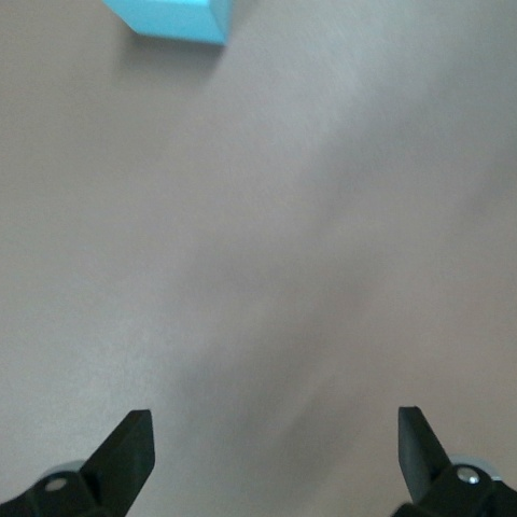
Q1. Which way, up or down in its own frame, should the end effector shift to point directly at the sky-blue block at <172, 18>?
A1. up

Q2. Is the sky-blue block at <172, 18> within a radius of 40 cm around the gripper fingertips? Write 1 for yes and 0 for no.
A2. 1

